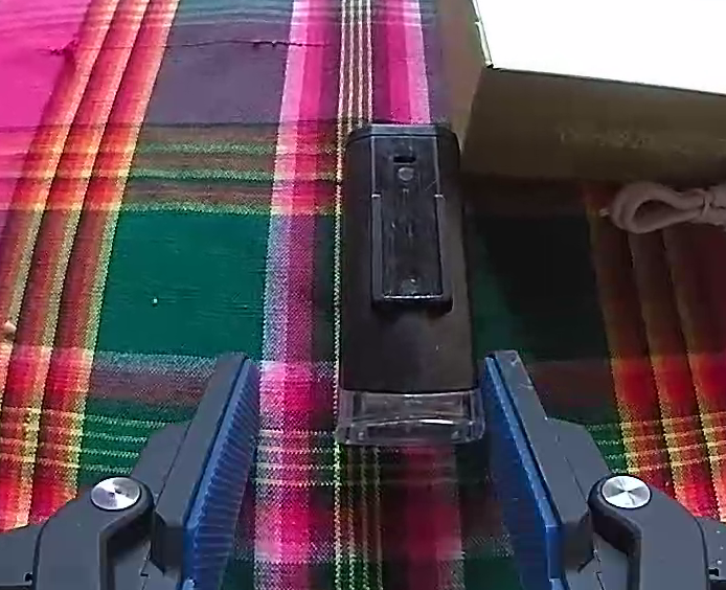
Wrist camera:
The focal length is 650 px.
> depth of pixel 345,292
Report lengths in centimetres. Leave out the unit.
12.2
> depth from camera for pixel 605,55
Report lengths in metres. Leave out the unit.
0.175
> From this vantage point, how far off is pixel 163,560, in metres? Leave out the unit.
0.076
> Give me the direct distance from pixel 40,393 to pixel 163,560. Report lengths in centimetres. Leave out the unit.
6.7
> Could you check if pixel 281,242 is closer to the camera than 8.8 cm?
Nope.
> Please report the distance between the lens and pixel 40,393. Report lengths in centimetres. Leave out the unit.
12.5
